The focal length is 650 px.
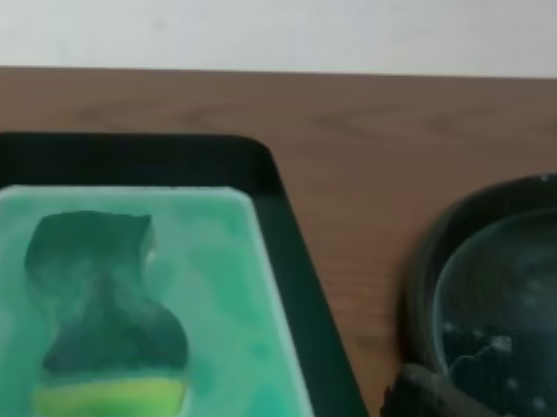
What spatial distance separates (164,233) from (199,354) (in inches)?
3.75

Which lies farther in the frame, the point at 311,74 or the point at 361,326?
the point at 311,74

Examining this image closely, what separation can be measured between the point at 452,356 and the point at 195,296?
12.8 cm

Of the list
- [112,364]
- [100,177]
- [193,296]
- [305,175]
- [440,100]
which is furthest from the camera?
[440,100]

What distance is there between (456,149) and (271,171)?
185mm

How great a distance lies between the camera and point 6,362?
11.32 inches

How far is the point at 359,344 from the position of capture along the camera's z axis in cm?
34.3

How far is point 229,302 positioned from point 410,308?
3.56 inches

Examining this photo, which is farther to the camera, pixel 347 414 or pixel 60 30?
pixel 60 30

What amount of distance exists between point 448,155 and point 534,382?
22.4 cm

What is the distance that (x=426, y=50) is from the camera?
0.631 metres

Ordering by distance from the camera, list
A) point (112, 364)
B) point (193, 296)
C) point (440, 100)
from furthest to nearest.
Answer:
point (440, 100), point (193, 296), point (112, 364)

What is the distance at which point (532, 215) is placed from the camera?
0.448 m

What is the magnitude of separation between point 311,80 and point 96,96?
201 millimetres

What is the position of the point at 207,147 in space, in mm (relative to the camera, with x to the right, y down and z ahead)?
(-45, -39, 411)

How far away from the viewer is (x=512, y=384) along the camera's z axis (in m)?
0.329

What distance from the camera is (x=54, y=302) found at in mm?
291

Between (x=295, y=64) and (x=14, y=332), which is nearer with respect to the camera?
(x=14, y=332)

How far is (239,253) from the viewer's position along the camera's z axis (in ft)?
1.259

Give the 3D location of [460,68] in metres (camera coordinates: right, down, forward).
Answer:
(0.167, -0.133, 0.650)

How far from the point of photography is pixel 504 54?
2.139 feet

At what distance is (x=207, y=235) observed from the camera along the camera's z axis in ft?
1.290

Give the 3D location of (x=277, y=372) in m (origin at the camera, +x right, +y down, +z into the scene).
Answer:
(-0.002, 0.077, 0.315)
